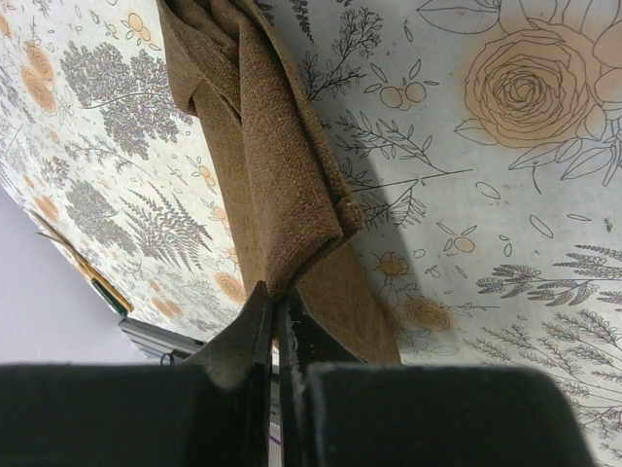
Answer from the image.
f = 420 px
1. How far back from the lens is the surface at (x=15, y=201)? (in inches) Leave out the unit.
26
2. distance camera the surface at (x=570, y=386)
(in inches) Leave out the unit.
9
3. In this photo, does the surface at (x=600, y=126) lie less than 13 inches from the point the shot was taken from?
Yes.
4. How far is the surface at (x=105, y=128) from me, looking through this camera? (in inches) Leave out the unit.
12
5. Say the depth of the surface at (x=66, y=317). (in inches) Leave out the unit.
29
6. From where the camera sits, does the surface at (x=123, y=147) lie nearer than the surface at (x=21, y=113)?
Yes.
